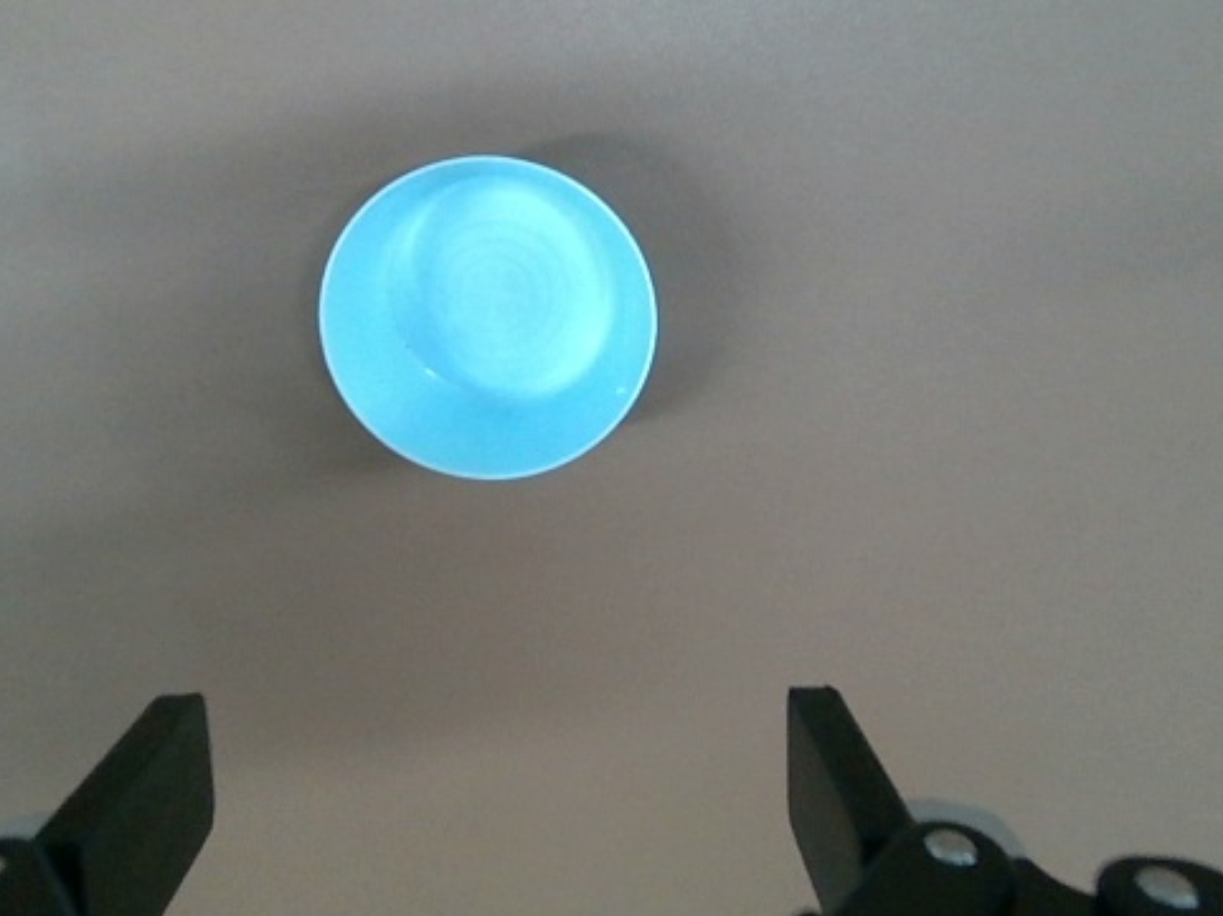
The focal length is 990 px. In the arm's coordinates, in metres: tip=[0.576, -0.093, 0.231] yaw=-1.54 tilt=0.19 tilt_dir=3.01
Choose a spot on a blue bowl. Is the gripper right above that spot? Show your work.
Blue bowl: pixel (488, 290)
Spot straight below the gripper: (548, 322)
Offset right in the image ≈ -0.025 m
Offset up in the image ≈ 0.013 m
Image right, in the arm's axes = (cos(yaw), sin(yaw)) = (cos(-1.54), sin(-1.54)) = (0.031, -1.000)
Image up, in the arm's axes = (-sin(yaw), cos(yaw)) = (1.000, 0.031)
Move = offset right × image right + offset up × image up = -0.025 × (0.031, -1.000) + 0.013 × (1.000, 0.031) = (0.012, 0.025) m
Target = tip + move = (0.576, -0.093) + (0.012, 0.025) = (0.588, -0.068) m
Length of the move = √(0.012² + 0.025²) = 0.028 m
Lined up (within 0.02 m)? 0.028 ≥ 0.02, so no
